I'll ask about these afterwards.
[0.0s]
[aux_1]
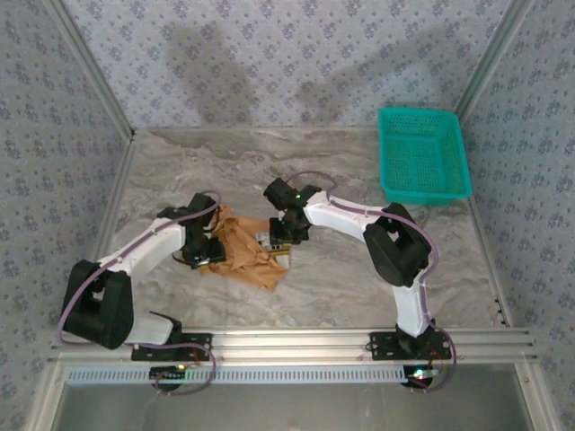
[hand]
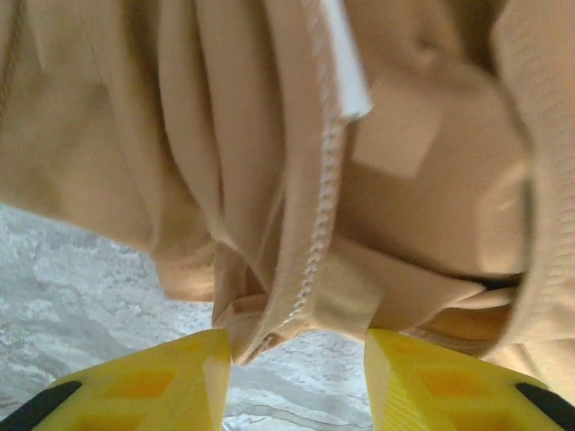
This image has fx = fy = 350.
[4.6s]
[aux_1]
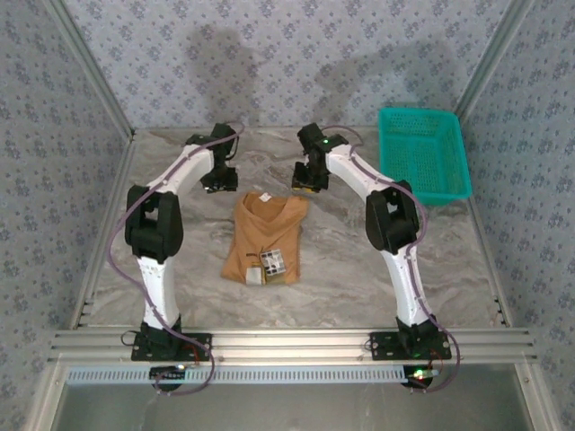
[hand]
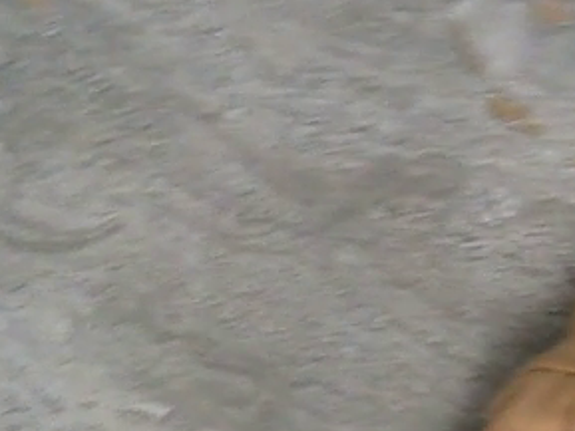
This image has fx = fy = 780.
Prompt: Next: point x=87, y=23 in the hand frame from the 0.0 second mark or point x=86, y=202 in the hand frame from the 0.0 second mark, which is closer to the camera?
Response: Should be point x=87, y=23 in the hand frame from the 0.0 second mark.

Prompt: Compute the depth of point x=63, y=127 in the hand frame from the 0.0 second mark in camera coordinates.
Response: The depth is 99 mm.

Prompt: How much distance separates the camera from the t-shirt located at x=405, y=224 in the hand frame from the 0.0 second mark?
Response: Roughly 88 mm from the viewpoint.

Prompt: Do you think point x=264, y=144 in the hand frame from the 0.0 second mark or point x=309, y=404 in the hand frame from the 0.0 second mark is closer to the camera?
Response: Point x=264, y=144 in the hand frame from the 0.0 second mark.

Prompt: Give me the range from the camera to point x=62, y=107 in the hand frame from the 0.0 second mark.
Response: The depth is 97 mm.

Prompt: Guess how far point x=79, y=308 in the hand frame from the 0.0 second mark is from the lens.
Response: 130 mm, roughly.

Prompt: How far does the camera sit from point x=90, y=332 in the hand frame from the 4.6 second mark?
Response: About 158 mm from the camera.

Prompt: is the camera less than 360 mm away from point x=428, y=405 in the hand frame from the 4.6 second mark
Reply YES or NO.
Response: YES.

